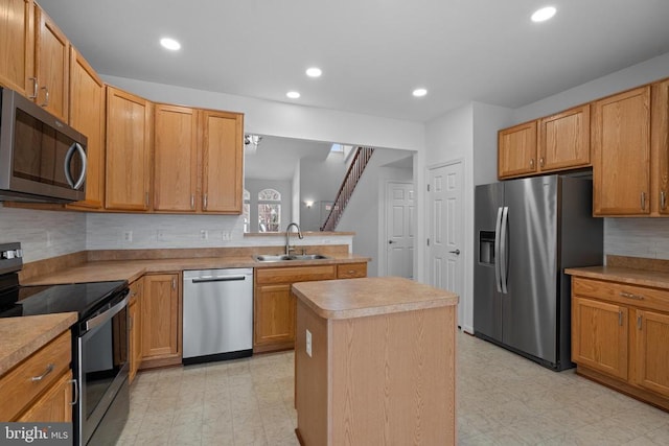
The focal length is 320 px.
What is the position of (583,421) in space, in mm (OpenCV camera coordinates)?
(1651, 1316, 2135)

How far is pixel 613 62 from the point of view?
2.87 meters

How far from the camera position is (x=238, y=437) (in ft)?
6.47

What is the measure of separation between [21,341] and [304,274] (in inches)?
91.5

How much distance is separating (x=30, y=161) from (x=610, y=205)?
401cm

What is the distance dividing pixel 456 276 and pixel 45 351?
150 inches

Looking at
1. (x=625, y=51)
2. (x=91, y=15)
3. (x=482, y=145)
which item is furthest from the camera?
(x=482, y=145)

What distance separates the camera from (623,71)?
3014mm

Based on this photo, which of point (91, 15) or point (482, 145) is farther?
point (482, 145)

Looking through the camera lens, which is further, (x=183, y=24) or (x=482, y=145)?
(x=482, y=145)

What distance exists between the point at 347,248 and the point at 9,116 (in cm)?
328

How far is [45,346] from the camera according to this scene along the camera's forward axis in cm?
120

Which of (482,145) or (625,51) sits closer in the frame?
(625,51)

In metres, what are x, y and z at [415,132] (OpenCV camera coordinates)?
(1.14, -1.28, 4.55)

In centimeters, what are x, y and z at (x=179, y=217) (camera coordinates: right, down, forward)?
(-164, -6, 340)

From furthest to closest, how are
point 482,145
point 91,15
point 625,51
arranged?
1. point 482,145
2. point 625,51
3. point 91,15

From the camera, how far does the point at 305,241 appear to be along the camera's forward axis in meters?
3.96

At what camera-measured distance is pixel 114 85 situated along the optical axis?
3.17 m

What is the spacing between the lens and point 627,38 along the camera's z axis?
249 cm

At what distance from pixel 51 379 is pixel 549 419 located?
9.10 ft

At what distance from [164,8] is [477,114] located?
10.7 ft

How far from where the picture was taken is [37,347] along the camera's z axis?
3.64ft

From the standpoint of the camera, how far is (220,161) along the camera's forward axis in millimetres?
3260
